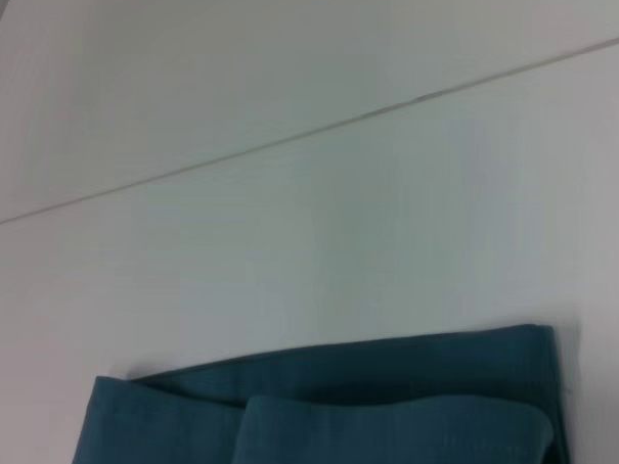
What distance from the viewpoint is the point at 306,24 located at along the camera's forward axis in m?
0.407

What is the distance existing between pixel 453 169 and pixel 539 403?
0.375 feet

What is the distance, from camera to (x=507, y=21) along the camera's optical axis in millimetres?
310

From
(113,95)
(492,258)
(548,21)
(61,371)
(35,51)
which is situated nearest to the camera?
(492,258)

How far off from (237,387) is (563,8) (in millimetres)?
238

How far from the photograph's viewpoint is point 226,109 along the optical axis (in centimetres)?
41.6

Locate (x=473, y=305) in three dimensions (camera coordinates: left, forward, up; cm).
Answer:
(-6.7, 25.3, -3.0)

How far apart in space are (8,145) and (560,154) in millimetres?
514

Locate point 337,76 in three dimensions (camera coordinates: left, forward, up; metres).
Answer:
(-0.016, 0.366, 0.092)

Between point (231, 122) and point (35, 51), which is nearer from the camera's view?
point (231, 122)

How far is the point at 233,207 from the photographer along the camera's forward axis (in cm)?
36.6

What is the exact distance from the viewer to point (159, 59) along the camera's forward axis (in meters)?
0.500

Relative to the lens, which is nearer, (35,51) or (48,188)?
(48,188)

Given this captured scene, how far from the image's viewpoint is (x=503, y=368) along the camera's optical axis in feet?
0.758

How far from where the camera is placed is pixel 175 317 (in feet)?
1.155

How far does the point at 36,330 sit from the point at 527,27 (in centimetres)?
35.7

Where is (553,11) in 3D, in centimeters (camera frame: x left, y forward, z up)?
(-11.6, 29.7, 10.5)

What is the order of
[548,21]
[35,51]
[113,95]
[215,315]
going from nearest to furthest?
[548,21] < [215,315] < [113,95] < [35,51]

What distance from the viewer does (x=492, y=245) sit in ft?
0.852

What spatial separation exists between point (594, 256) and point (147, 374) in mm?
236

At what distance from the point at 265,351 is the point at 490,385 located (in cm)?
11.4

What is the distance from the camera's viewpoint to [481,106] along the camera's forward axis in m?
0.296

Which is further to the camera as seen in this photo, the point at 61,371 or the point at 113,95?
the point at 113,95
